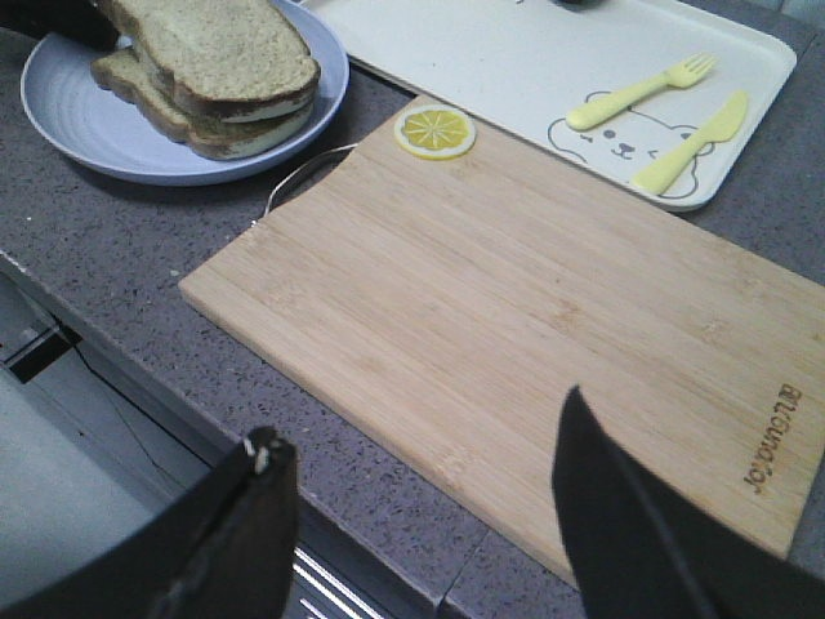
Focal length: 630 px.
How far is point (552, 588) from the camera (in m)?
0.29
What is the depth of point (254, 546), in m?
0.09
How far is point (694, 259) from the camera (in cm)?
39.4
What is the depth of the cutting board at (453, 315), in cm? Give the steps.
Real span: about 32.8 cm
Endpoints: (259, 221), (809, 489)
Span in the image = sqrt((809 - 259)^2 + (489 - 221)^2) = 612 px
Distance from the camera = focal length * real span / span in the image = 630 * 32.8 / 612 = 33.8 cm
